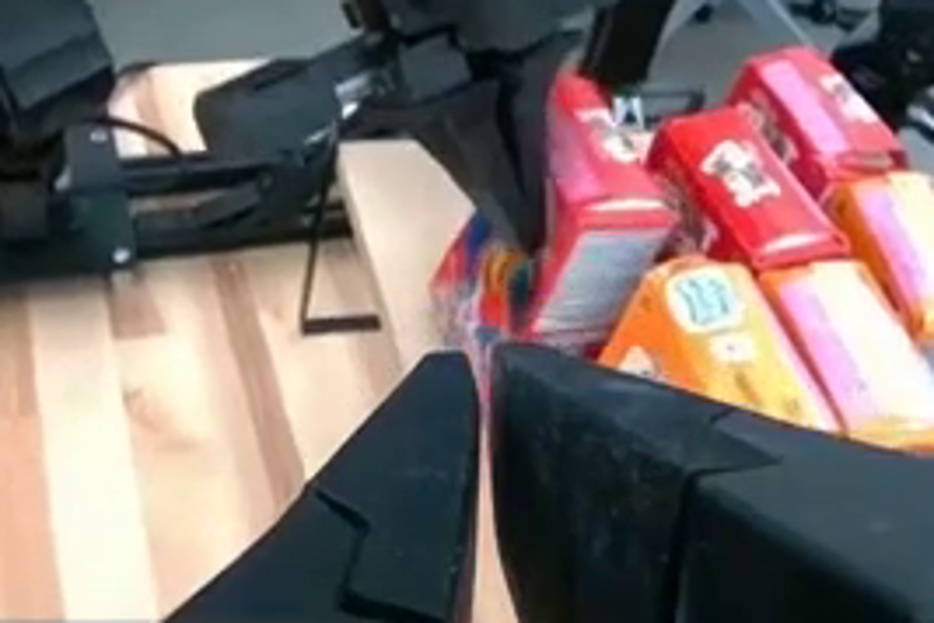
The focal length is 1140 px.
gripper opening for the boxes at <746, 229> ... 4.2 centimeters
